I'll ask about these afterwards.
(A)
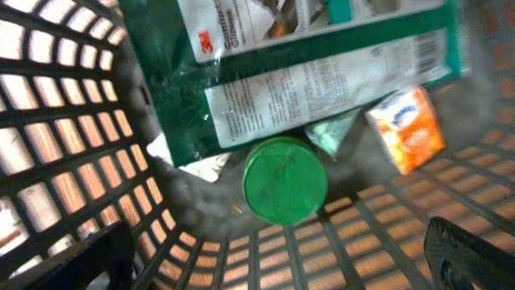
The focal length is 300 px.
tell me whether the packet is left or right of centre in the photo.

right

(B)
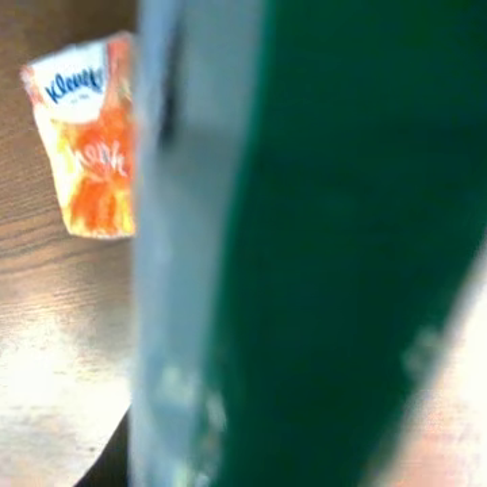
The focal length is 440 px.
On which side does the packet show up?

left

